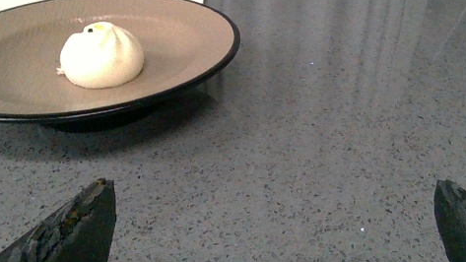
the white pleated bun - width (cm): 5.7
